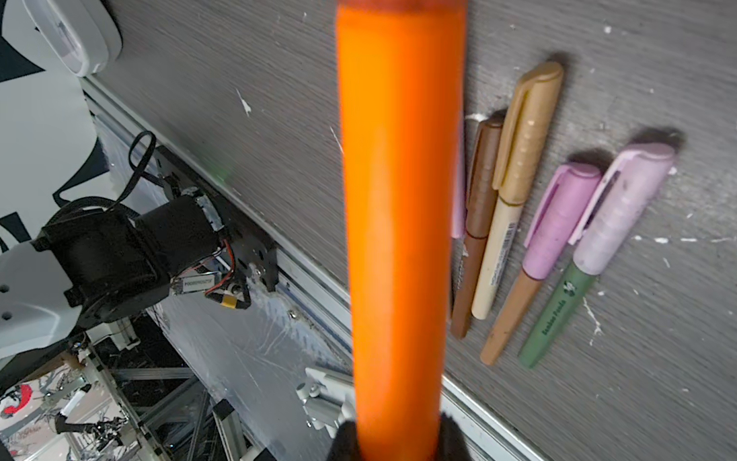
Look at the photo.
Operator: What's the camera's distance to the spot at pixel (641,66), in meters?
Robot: about 0.14 meters
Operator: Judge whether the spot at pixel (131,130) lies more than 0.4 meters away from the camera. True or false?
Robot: true
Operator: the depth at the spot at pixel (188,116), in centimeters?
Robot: about 42 centimeters
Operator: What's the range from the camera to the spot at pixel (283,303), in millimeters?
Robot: about 452 millimeters
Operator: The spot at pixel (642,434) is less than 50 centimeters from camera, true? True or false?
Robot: true
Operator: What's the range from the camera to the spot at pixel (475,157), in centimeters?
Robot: about 20 centimeters
